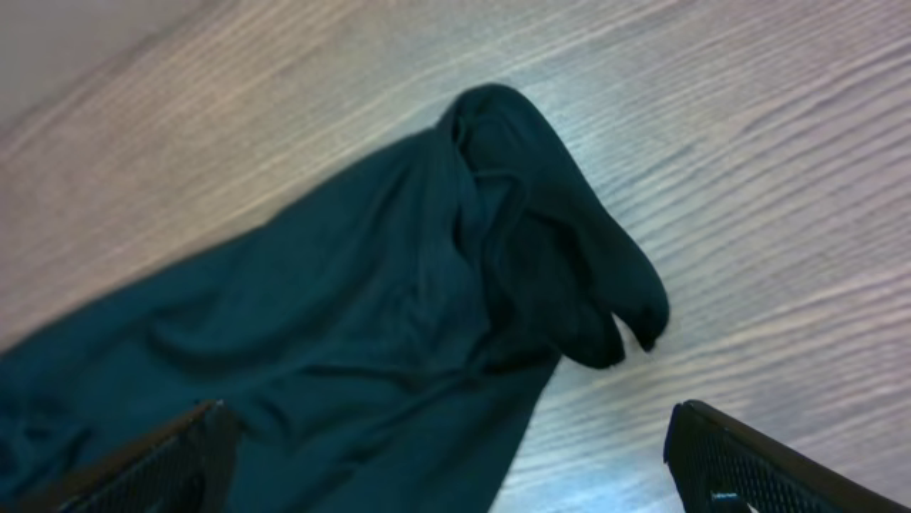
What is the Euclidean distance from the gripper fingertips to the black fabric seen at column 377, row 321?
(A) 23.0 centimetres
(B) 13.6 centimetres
A
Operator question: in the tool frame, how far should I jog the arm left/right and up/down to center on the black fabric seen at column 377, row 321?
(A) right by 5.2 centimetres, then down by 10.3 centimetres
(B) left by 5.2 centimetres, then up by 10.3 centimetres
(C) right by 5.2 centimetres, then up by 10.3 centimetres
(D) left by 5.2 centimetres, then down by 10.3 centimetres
D
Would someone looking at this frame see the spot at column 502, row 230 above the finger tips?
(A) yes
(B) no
A
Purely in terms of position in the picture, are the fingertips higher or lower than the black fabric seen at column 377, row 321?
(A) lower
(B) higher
A
